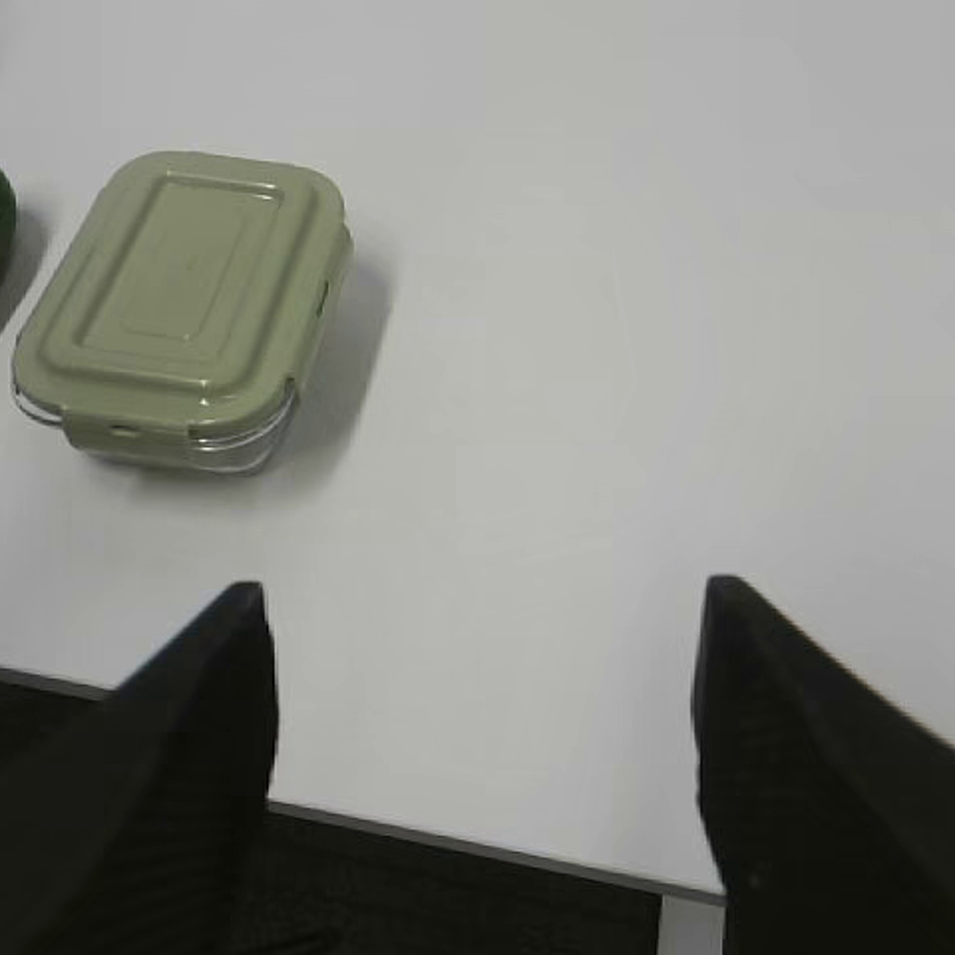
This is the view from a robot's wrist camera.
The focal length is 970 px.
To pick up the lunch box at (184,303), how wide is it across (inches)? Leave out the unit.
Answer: 4.2
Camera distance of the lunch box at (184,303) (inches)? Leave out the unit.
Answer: 14.6
